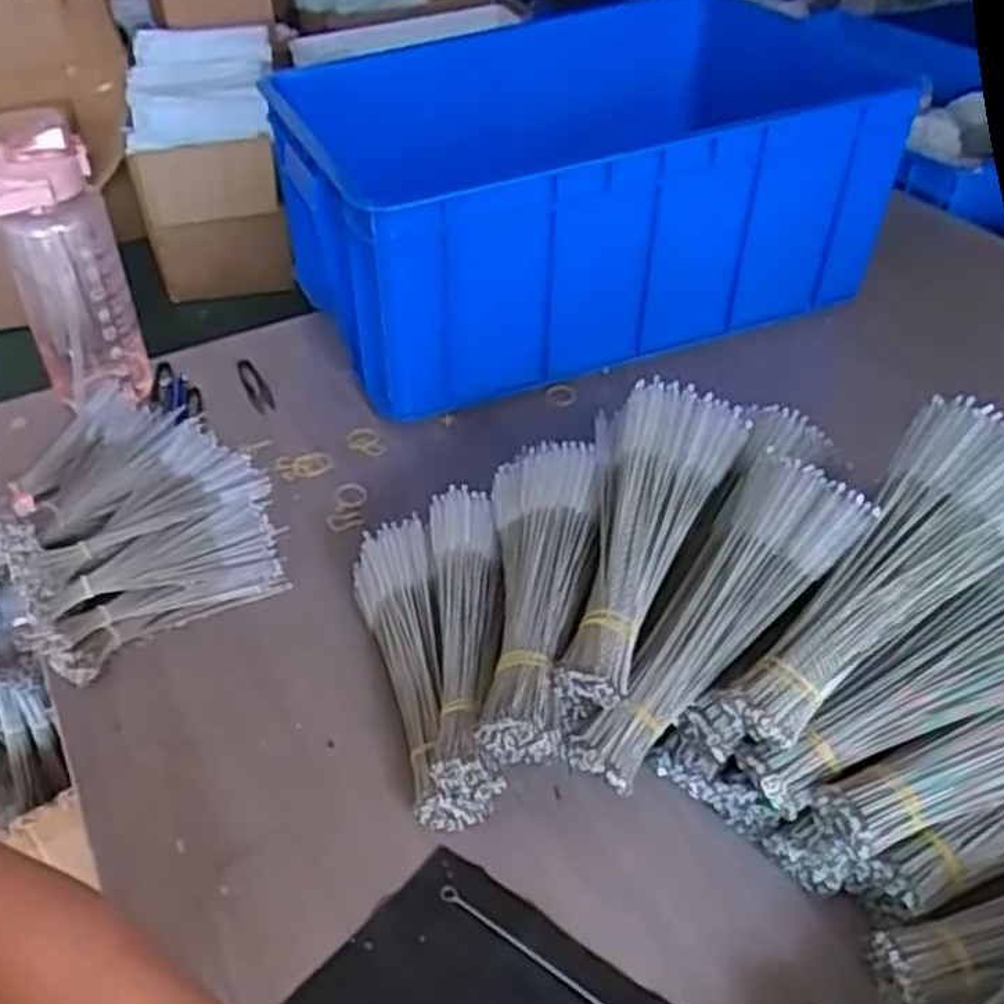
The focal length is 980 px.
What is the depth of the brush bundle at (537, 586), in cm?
68.2
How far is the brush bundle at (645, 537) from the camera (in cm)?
66.5
